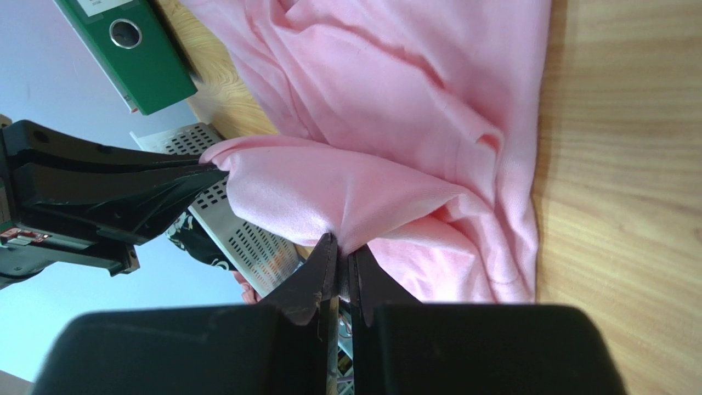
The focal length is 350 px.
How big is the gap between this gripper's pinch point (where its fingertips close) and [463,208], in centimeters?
5.4

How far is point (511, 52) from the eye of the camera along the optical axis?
111mm

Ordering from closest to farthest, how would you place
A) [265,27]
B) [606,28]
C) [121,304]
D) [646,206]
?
[606,28]
[646,206]
[265,27]
[121,304]

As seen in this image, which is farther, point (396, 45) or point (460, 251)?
point (460, 251)

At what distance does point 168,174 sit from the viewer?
23.5 cm

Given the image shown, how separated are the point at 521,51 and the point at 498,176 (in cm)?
5.1

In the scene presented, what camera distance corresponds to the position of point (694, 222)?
0.10 m

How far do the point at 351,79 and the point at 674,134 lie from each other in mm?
129

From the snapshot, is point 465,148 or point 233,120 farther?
point 233,120

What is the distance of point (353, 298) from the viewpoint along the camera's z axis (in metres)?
0.08

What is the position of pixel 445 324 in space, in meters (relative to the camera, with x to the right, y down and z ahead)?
(0.009, 0.012, 0.033)

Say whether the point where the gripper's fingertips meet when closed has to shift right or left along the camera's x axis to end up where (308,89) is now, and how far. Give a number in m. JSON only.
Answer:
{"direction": "left", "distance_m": 0.022}

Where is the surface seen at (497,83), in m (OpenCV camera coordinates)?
(0.052, -0.039, 0.121)

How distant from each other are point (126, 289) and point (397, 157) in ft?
2.54

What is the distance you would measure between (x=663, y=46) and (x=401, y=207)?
0.09 metres

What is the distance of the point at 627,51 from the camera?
0.09m

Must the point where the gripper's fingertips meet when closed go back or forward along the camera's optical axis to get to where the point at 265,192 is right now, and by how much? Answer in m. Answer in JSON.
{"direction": "forward", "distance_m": 0.023}

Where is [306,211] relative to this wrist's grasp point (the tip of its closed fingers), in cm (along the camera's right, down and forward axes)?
(-1.6, -1.1, 0.1)

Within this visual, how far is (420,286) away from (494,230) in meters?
0.07

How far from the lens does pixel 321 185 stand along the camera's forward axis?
159 millimetres

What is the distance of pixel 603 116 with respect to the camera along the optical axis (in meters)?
0.10

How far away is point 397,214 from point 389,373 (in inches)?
4.25

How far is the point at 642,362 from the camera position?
0.15m

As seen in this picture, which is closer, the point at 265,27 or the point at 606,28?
the point at 606,28

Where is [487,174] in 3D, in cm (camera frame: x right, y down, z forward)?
(5.7, -0.9, 14.3)

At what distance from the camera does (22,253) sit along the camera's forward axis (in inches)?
7.32

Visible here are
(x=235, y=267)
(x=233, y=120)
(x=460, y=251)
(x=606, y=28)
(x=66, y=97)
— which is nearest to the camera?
(x=606, y=28)
